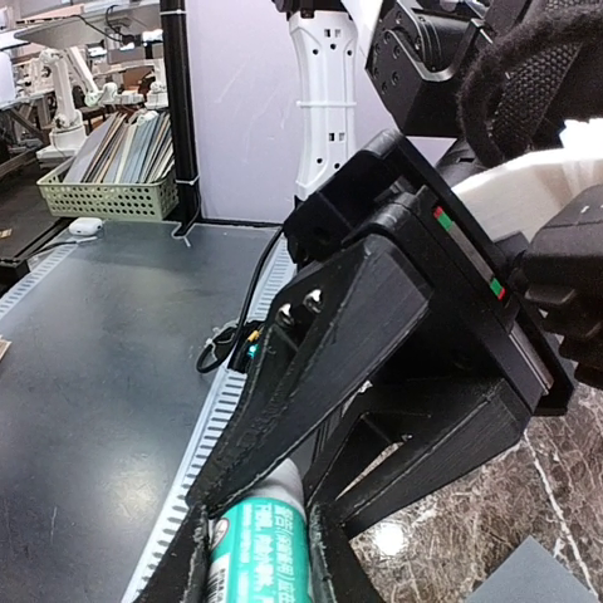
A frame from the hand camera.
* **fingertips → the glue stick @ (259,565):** 2.6 cm.
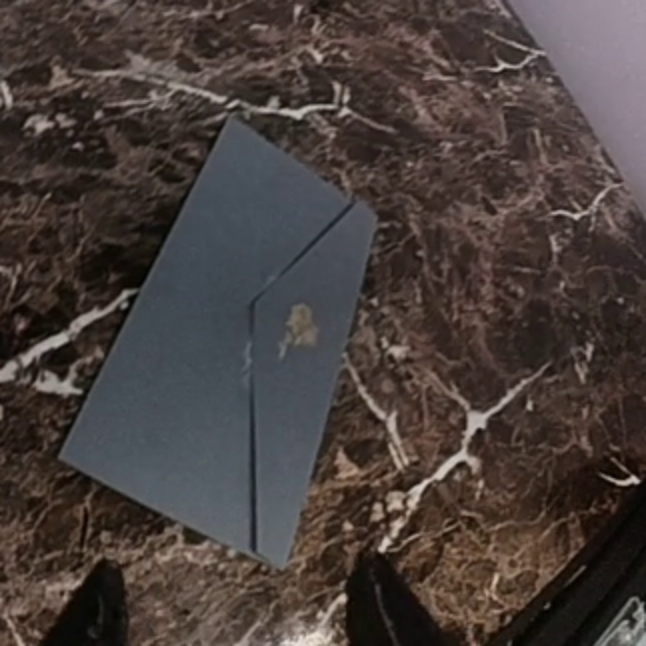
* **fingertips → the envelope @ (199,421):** 19.6 cm.
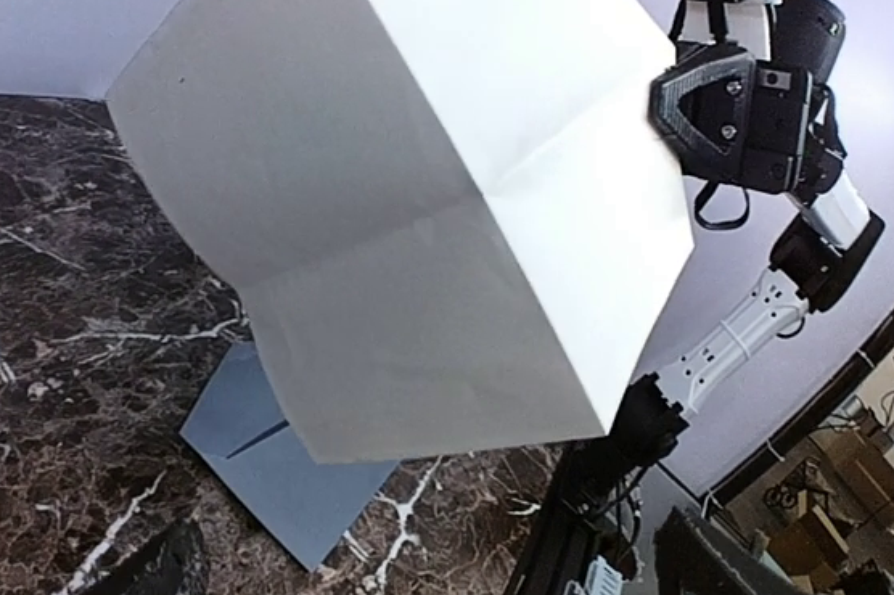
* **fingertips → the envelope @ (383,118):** 10.7 cm.
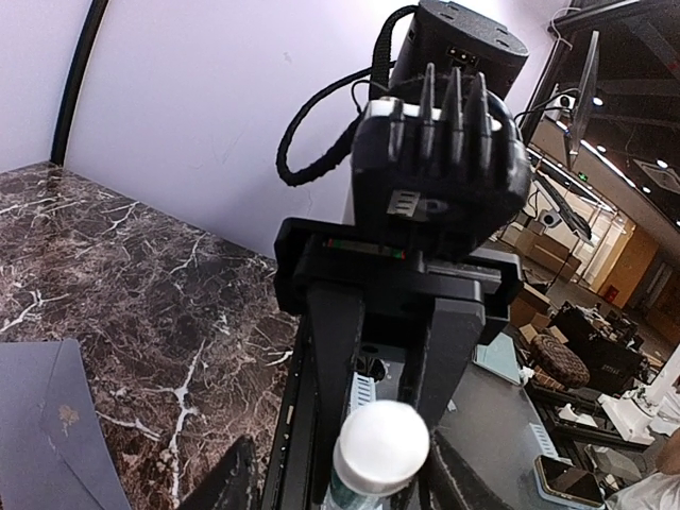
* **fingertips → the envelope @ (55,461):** 29.0 cm.
